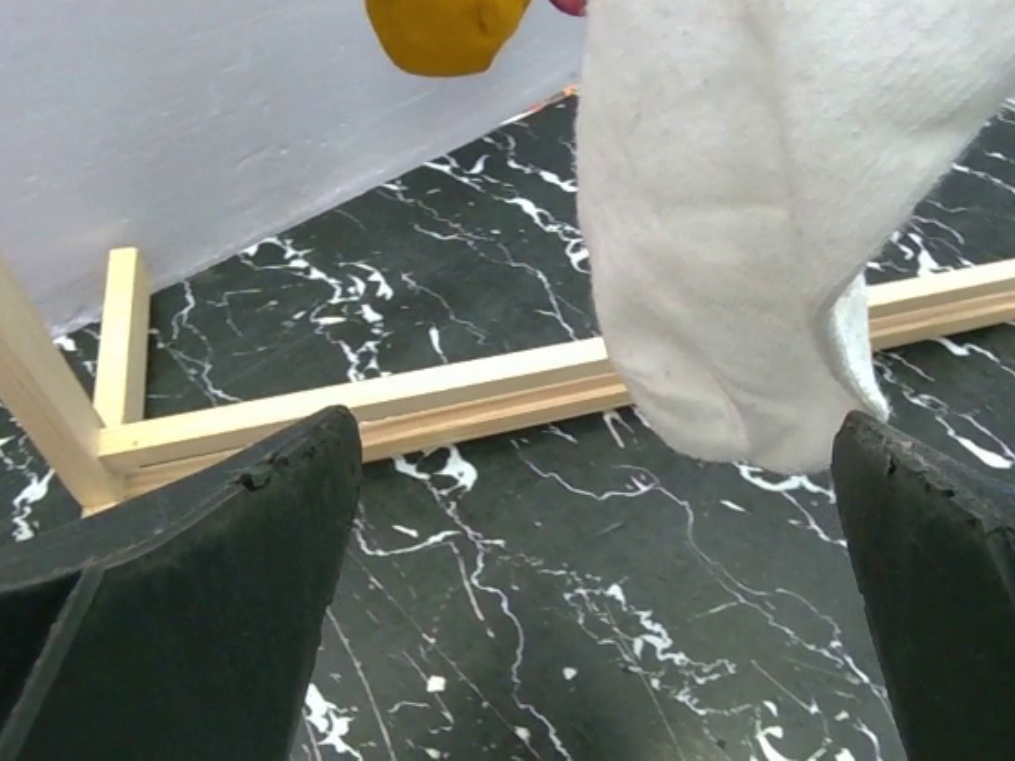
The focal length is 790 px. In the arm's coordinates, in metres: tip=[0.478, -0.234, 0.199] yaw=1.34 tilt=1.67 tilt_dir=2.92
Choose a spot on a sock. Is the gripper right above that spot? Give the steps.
Sock: pixel (824, 20)
Going straight down, the gripper lands at: (556, 744)
Gap right in the image ~ 0.024 m
Gap up in the image ~ 0.010 m
Image right, in the arm's axes = (cos(yaw), sin(yaw)) = (cos(1.34), sin(1.34)) = (0.229, 0.973)
Image up, in the arm's axes = (-sin(yaw), cos(yaw)) = (-0.973, 0.229)
Move = gap right * image right + gap up * image up = 0.024 * (0.229, 0.973) + 0.010 * (-0.973, 0.229) = (-0.004, 0.026) m
Goal = tip + move = (0.478, -0.234) + (-0.004, 0.026) = (0.474, -0.208) m
Length of the move = sqrt((-0.004)**2 + 0.026**2) = 0.026 m
Lined up (within 0.02 m)? 0.026 >= 0.02, so no
